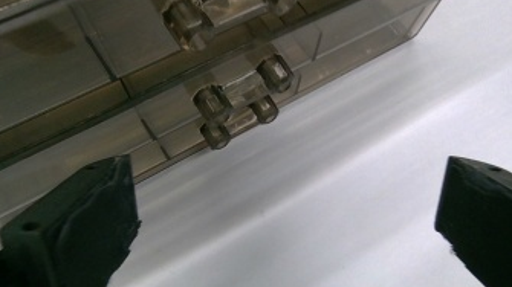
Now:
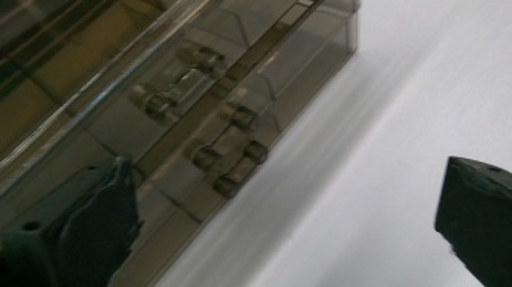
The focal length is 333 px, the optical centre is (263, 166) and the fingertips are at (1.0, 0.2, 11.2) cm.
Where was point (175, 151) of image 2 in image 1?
[179, 81]
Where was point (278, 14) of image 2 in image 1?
out of view
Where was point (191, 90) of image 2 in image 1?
[237, 16]
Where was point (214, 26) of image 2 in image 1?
out of view
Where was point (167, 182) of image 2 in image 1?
[154, 113]
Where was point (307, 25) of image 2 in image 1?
out of view
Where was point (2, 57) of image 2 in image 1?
out of view
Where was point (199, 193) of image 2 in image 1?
[182, 131]
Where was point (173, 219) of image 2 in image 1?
[144, 148]
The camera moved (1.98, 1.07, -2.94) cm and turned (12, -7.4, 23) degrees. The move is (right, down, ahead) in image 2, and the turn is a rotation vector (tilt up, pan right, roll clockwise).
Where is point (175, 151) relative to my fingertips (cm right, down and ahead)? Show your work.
Match in image 1: (179, 81)
Lens distortion: small
Without the rotation = (179, 81) rotated by (-12, 7.4, -23) degrees = (212, 181)
Shift in x = 212 - 175 = 37 px
Pixels from centre = 212 - 263 = -51 px
Depth = (focal length · move right - pixels from centre · move ahead) / shift = (333 · 1.98 - (-51) · (-2.94)) / 37 = (659.34 - 149.94) / 37 = 509.4 / 37 = 13.8 cm
Right of the camera = (x - centre x) · depth / focal length = (175 - 263) · 13.8 / 333 = -3.6 cm
Down from the camera = (y - centre y) · depth / focal length = (151 - 166) · 13.8 / 333 = -0.6 cm
Offset = (right, down, depth) - fingertips = (-3.6, -0.6, 13.8) - (1.0, 0.2, 11.2) = (-4.6, -0.8, 2.6) cm
Between the fingers? no
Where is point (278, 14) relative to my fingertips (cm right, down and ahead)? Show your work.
Match in image 1: out of view, so can't triangulate
Depth by eye ≈ 14.8 cm
Right of the camera = (x - centre x) · depth / focal length = (278 - 263) · 14.8 / 333 = 0.7 cm
Down from the camera = (y - centre y) · depth / focal length = (14 - 166) · 14.8 / 333 = -6.8 cm
Offset = (right, down, depth) - fingertips = (0.7, -6.8, 14.8) - (1.0, 0.2, 11.2) = (-0.3, -7.0, 3.6) cm
Between the fingers? no
